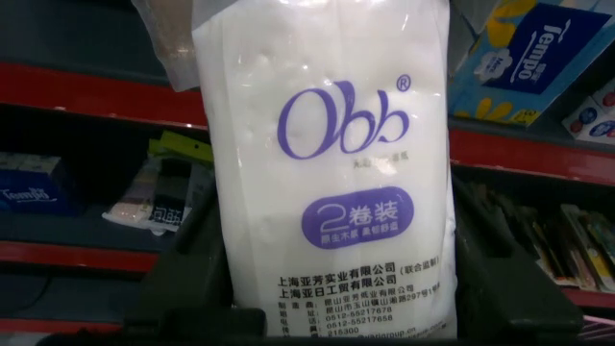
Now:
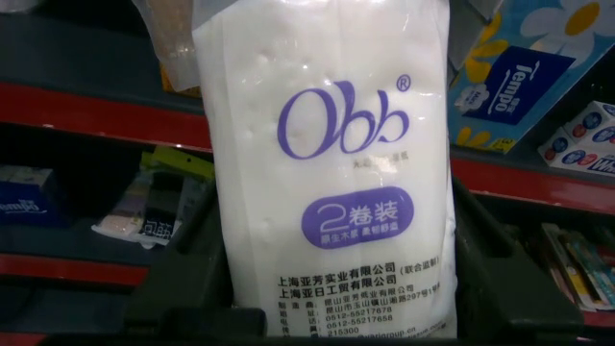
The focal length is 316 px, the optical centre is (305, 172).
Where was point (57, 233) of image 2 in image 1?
[68, 221]
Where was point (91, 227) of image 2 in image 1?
[102, 214]
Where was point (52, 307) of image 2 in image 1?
[68, 294]
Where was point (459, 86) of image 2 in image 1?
[480, 51]
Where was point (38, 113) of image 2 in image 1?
[39, 93]
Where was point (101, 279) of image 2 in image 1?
[113, 266]
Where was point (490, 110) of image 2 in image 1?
[513, 78]
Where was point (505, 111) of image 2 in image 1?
[530, 78]
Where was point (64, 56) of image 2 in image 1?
[63, 34]
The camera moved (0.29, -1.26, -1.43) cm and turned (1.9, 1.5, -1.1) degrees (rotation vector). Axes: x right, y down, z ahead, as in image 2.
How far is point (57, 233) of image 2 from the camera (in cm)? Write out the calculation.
Same point in image 1: (68, 221)
Lens distortion: small
With the camera's turn undone = (68, 221) rotated by (-1.9, -1.5, 1.1) degrees = (52, 228)
Disparity in x = 52 - 57 = -5 px, too small to triangulate
Estimated depth ≈ 62.5 cm
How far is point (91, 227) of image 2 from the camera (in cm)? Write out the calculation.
Same point in image 1: (102, 214)
Lens distortion: small
With the camera's turn undone = (102, 214) rotated by (-1.9, -1.5, 1.1) degrees = (88, 221)
Disparity in y = 221 - 227 = -6 px, too small to triangulate
Estimated depth ≈ 63.6 cm
